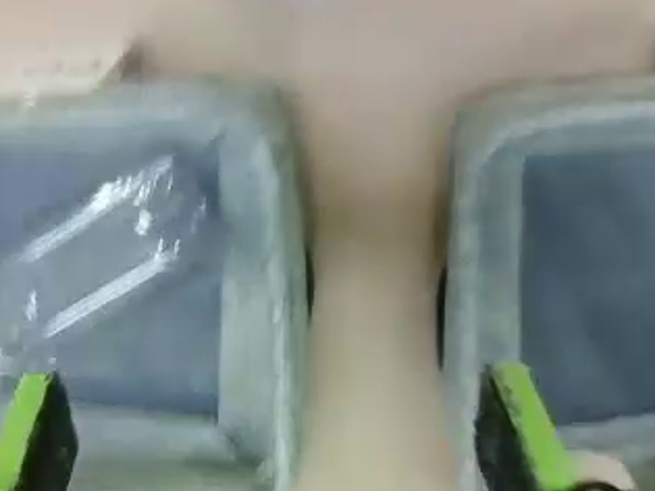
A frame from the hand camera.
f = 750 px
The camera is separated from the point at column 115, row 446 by 42.1 centimeters.
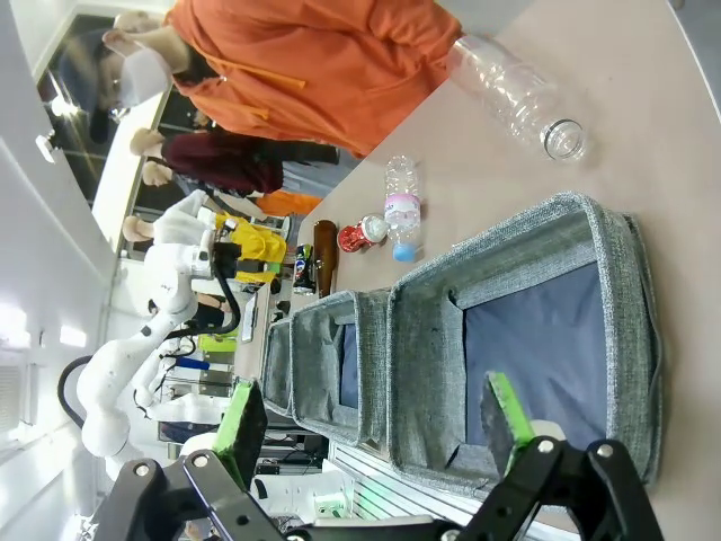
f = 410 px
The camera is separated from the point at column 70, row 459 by 324.1 centimeters.
